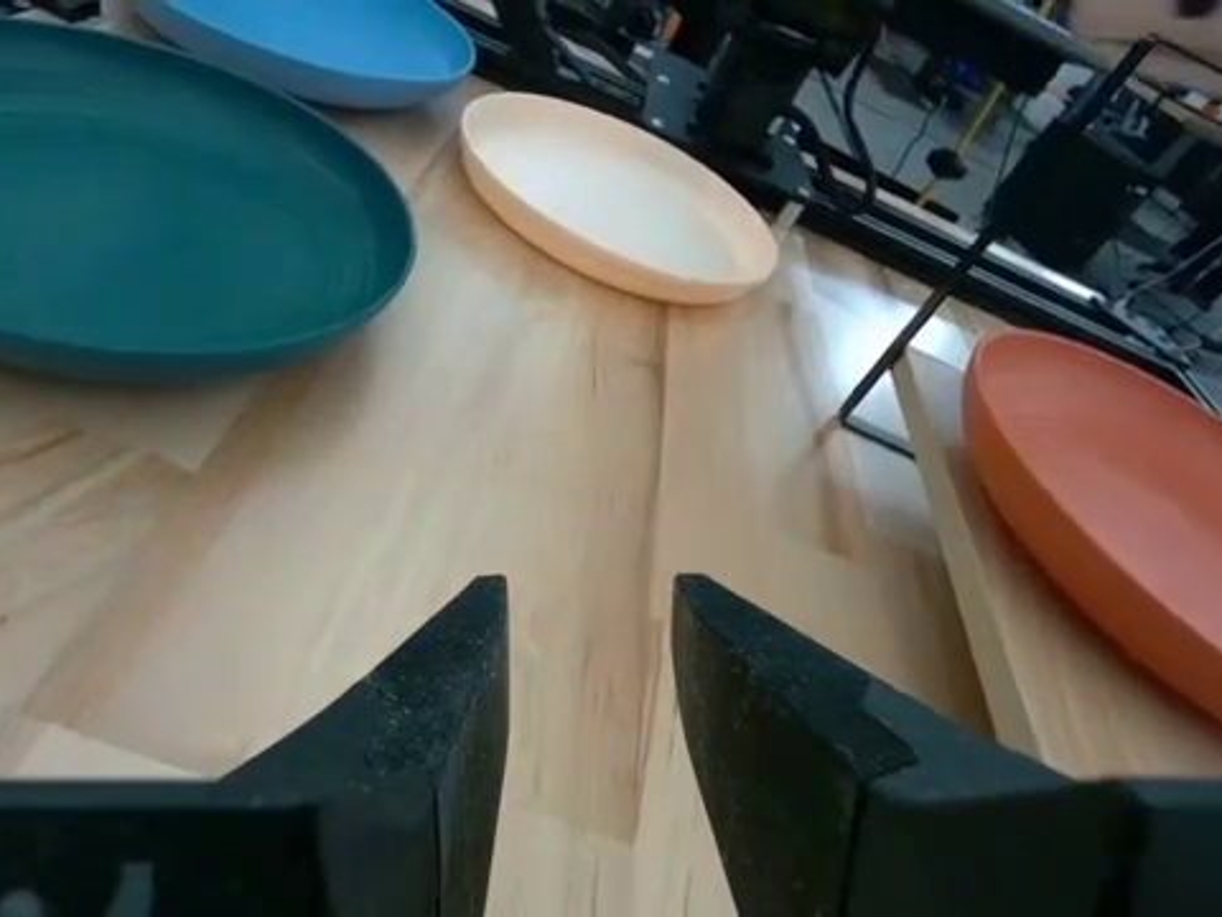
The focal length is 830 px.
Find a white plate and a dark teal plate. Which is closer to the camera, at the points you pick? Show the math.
White plate: at (604, 194), depth: about 47.1 cm
Dark teal plate: at (95, 212), depth: about 28.1 cm
Depths: 28.1 < 47.1
Closer to the camera: dark teal plate
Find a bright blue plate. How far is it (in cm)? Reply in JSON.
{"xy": [342, 72], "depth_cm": 38.2}
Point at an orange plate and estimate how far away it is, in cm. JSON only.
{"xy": [1179, 531], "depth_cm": 30.1}
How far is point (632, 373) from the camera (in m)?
0.349
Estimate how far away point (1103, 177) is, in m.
3.321
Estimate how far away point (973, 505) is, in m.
0.275
